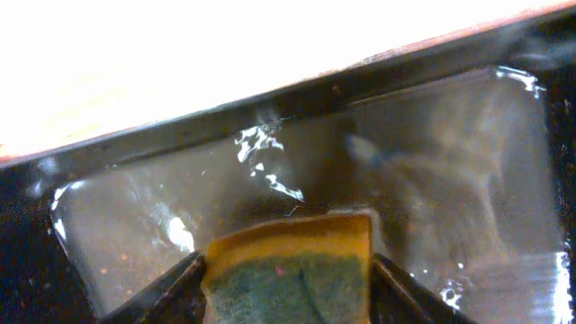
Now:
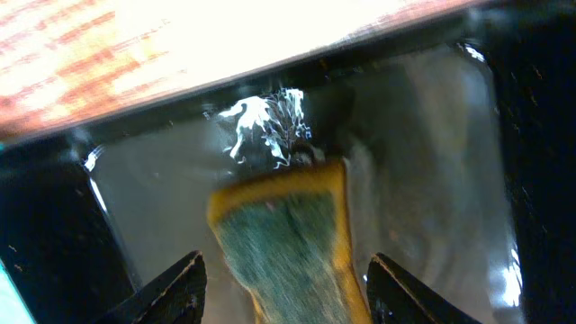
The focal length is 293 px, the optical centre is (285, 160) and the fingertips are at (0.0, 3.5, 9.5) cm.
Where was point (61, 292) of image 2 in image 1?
out of view
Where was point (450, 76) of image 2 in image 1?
[491, 104]
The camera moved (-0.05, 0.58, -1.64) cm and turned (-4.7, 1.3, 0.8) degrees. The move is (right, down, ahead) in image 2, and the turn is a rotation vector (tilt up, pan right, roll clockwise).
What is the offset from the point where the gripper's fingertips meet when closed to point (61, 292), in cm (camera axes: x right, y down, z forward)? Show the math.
In image 1: out of view, so can't triangulate
Depth ≈ 11.4 cm
Right of the camera = (x - centre x) × depth / focal length = (61 - 285) × 11.4 / 293 = -8.7 cm
Down from the camera = (y - centre y) × depth / focal length = (292 - 160) × 11.4 / 293 = 5.1 cm
From the fingertips = (right, down, depth) - fingertips = (-8.7, 5.1, 11.4) - (0.0, 3.5, 9.5) = (-8.7, 1.6, 1.9) cm
If I closed now, would that point be between the fingertips? no
